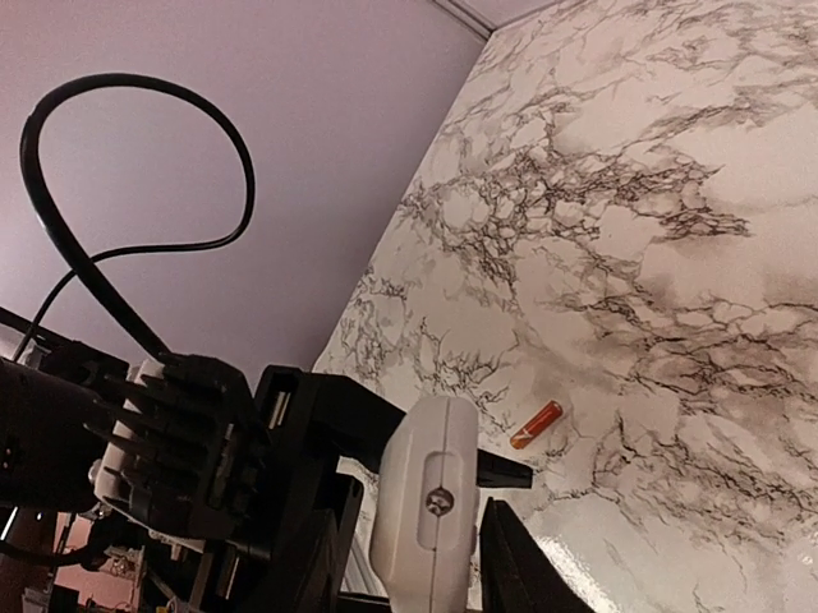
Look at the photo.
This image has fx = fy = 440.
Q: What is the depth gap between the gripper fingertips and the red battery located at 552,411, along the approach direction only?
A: It's 15.2 centimeters.
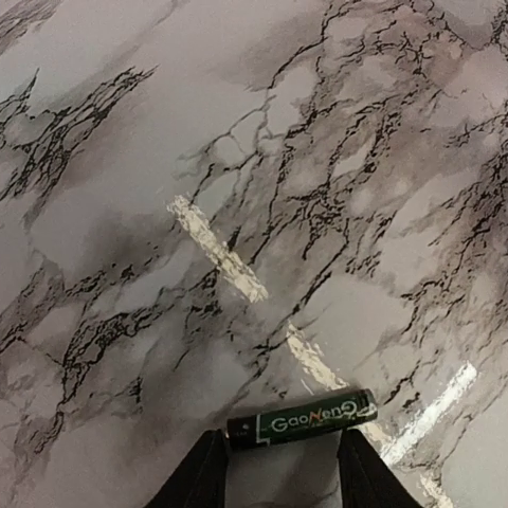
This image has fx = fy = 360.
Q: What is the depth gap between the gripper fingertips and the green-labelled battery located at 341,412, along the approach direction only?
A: It's 0.6 centimeters.
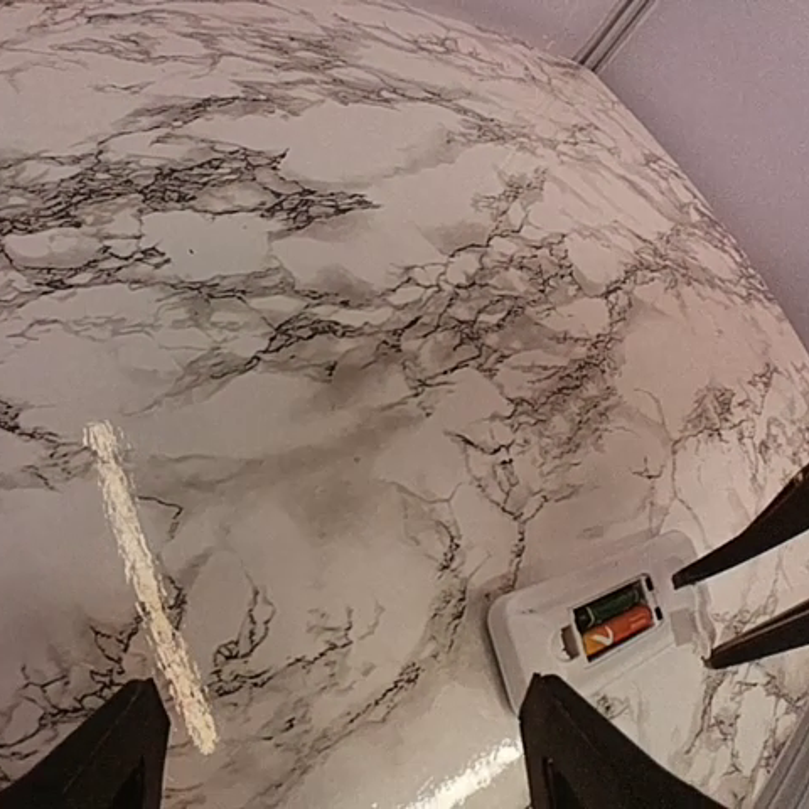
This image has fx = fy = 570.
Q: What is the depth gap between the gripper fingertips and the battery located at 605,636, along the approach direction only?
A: It's 7.6 centimeters.
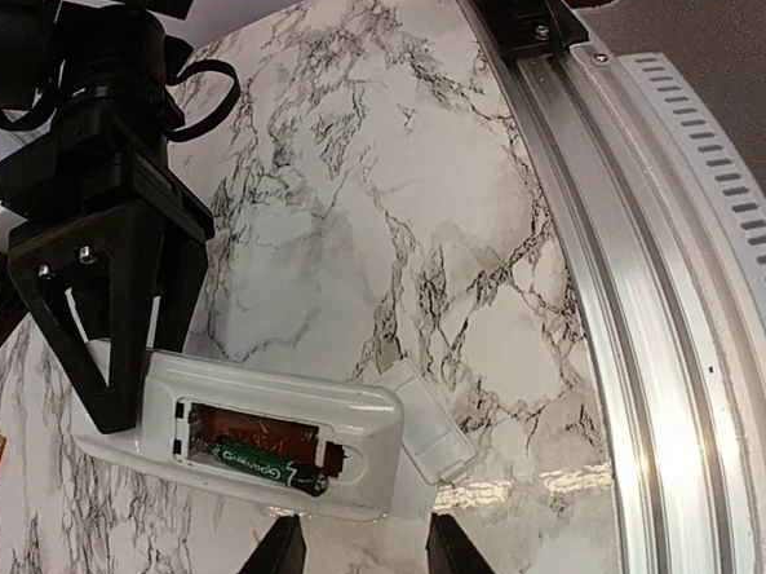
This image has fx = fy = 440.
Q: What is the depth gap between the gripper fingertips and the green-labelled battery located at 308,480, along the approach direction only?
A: It's 3.3 centimeters.
